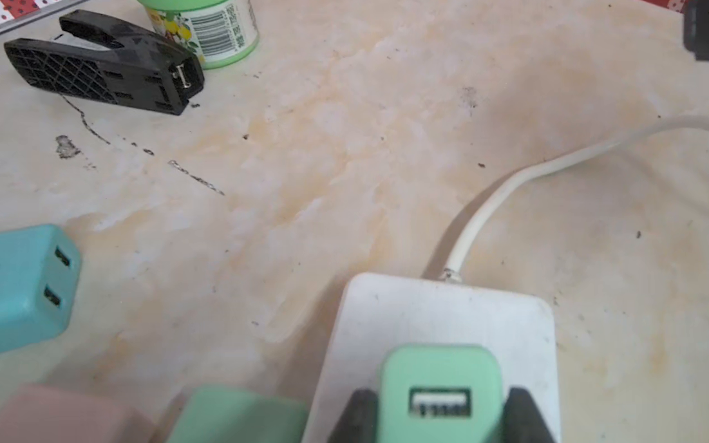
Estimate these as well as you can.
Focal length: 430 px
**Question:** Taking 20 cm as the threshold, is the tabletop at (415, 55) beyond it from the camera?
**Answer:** Yes

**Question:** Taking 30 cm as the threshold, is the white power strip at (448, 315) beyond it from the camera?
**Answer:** No

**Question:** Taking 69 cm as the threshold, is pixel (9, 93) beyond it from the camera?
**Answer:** No

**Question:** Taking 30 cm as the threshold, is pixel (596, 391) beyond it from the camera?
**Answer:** No

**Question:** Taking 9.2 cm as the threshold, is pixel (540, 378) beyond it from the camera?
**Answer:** Yes

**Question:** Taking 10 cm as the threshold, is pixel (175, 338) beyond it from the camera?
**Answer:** Yes

